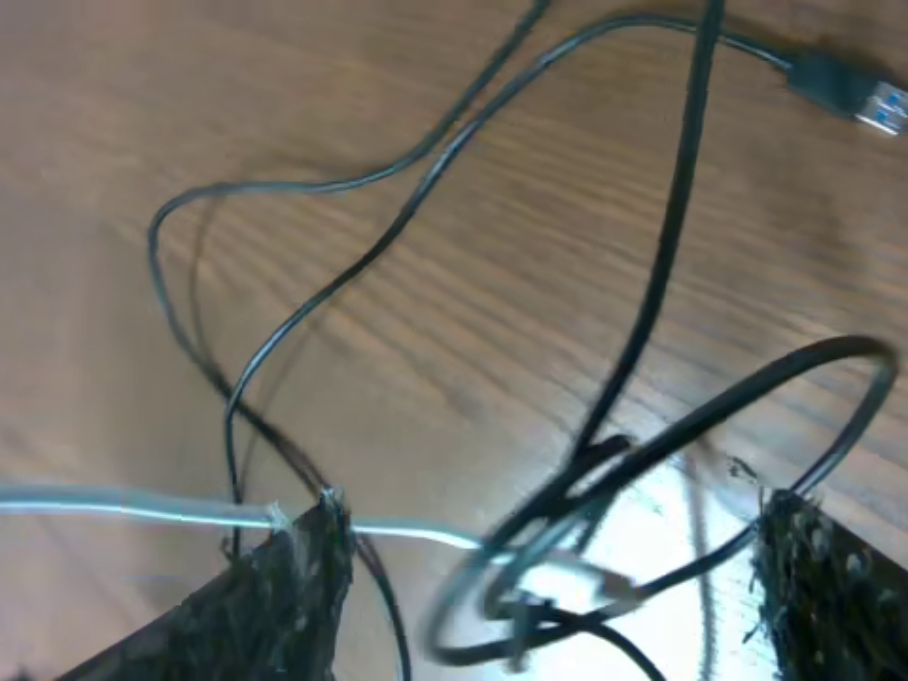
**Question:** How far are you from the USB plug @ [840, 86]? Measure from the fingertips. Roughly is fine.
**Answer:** roughly 19 cm

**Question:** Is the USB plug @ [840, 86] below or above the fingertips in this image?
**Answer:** above

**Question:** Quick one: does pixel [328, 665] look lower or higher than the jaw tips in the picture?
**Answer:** lower

